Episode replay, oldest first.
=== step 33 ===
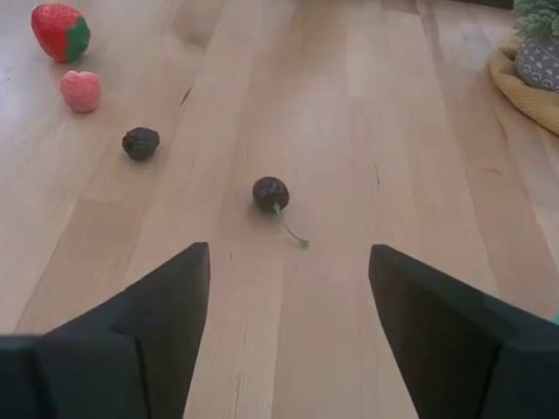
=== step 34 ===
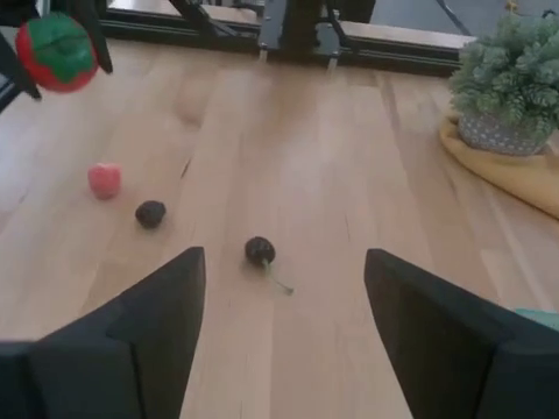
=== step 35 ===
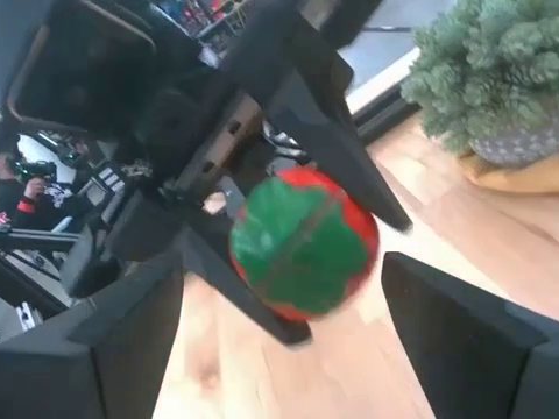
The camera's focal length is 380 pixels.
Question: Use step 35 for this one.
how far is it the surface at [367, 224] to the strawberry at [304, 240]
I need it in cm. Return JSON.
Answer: {"value_cm": 2.0}

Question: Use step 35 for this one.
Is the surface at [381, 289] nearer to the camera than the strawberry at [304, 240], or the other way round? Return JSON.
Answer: {"value": "strawberry at [304, 240]"}

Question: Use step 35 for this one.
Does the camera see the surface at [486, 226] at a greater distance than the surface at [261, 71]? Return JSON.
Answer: {"value": true}

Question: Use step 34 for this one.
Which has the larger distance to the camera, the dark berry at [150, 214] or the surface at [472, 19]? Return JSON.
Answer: {"value": "surface at [472, 19]"}

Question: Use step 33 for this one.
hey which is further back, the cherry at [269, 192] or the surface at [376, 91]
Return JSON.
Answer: {"value": "surface at [376, 91]"}

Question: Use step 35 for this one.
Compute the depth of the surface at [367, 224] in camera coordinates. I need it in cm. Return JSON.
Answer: {"value_cm": 10.8}

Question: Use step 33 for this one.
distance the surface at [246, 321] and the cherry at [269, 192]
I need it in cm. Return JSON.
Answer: {"value_cm": 8.4}

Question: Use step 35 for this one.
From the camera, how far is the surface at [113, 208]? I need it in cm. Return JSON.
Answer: {"value_cm": 15.3}

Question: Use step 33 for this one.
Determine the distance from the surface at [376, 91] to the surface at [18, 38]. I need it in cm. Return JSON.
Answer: {"value_cm": 34.7}

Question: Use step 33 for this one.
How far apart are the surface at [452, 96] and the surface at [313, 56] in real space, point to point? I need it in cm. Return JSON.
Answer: {"value_cm": 14.3}

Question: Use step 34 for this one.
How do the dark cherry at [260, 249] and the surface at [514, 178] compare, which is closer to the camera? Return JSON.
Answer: {"value": "dark cherry at [260, 249]"}

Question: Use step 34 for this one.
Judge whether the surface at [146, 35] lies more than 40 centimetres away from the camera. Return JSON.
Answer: {"value": true}

